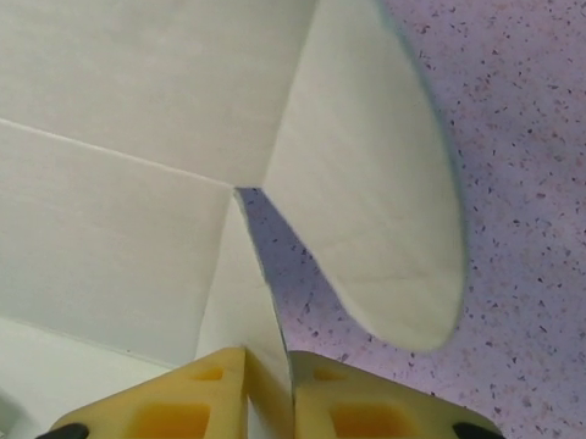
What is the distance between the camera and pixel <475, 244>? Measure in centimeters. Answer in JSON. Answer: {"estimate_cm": 21.7}
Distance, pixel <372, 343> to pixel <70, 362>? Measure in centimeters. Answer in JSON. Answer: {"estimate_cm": 12.2}
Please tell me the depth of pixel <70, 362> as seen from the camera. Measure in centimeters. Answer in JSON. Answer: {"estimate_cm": 18.4}
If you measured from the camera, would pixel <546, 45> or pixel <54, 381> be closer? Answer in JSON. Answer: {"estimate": "pixel <54, 381>"}
